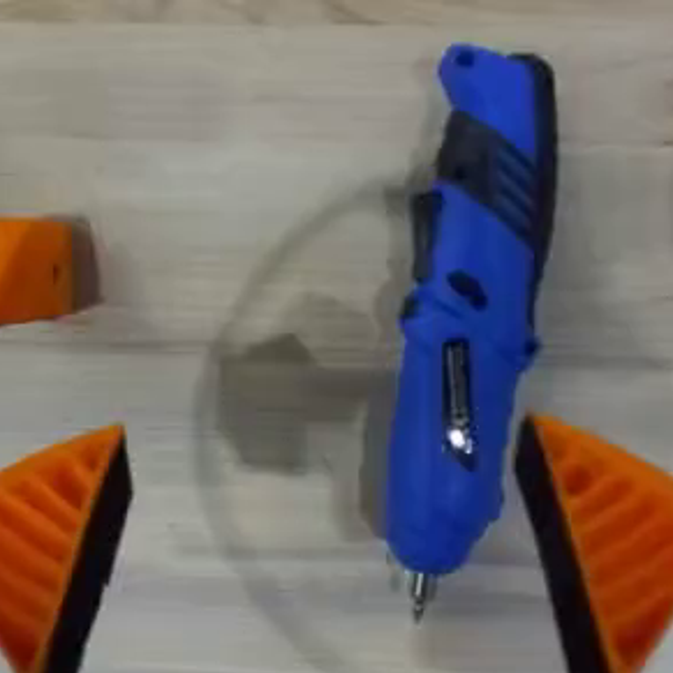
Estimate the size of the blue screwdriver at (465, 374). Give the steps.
Real size ≈ 19.9 cm
Endpoints: (445, 575), (497, 55)
Apparent size = √((497 − 445)² + (575 − 55)²) = 523 px
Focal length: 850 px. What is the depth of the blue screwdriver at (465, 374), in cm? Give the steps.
Distance from the camera = focal length × real size / apparent size = 850 × 19.9 / 523 = 32.3 cm
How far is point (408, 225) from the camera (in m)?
0.354
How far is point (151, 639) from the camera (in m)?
0.389
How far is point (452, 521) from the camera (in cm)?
32.8
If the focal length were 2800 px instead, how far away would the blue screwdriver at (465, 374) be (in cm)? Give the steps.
Distance from the camera = focal length × real size / apparent size = 2800 × 19.9 / 523 = 106.5 cm
